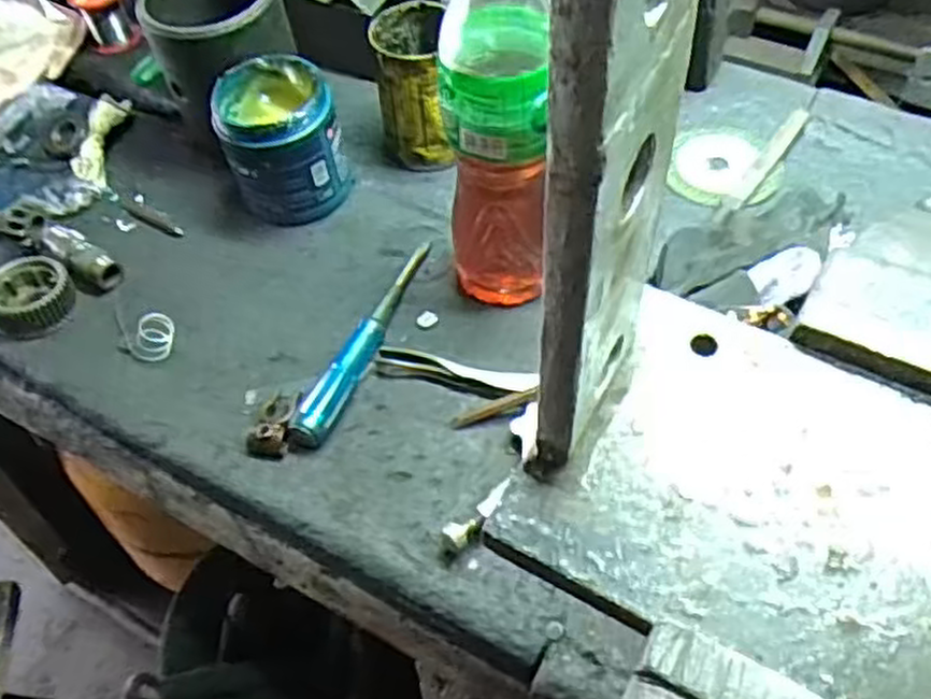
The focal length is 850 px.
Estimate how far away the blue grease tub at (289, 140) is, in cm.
68.8
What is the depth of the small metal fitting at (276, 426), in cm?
58.2
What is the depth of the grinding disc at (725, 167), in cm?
71.6
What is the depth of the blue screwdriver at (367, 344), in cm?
61.8
